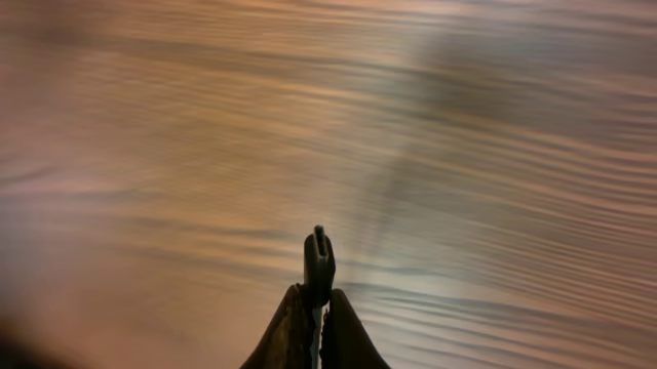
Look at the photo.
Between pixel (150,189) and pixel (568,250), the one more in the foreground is pixel (568,250).
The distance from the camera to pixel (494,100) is 5.2 in.
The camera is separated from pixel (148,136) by 7.6 in.
